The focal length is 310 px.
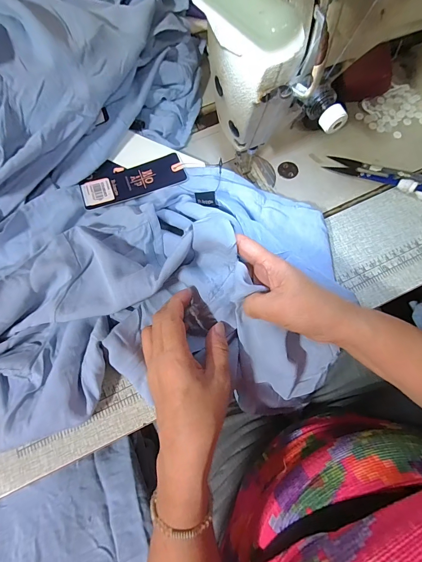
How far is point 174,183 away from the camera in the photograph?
0.36m

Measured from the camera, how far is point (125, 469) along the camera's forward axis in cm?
42.9

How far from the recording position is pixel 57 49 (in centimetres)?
30.2

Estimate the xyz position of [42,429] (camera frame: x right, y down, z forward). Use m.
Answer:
(-0.147, 0.129, 0.268)

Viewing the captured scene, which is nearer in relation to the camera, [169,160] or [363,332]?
[363,332]

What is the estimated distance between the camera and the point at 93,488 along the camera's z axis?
410 millimetres

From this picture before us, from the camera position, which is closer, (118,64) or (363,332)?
(363,332)

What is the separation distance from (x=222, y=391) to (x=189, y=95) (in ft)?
1.18

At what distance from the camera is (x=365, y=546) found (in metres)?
0.22

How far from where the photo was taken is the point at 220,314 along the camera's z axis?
29.1cm

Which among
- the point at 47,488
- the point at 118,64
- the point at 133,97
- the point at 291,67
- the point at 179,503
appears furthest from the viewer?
the point at 47,488

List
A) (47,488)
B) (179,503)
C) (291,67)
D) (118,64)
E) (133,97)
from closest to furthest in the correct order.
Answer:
(291,67)
(179,503)
(118,64)
(133,97)
(47,488)

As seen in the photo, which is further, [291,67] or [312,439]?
[312,439]

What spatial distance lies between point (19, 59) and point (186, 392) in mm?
357

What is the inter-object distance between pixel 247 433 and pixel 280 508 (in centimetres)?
15.5

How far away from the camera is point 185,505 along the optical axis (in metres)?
0.24

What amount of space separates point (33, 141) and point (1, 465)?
0.31 metres

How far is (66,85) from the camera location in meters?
0.31

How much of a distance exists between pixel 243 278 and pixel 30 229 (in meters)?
0.25

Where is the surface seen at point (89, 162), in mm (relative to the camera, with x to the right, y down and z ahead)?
(-140, -137, 355)

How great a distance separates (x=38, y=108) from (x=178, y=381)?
303mm

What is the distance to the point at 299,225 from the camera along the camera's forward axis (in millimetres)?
337

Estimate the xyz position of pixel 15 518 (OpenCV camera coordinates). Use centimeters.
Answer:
(-24.9, 30.2, 39.1)
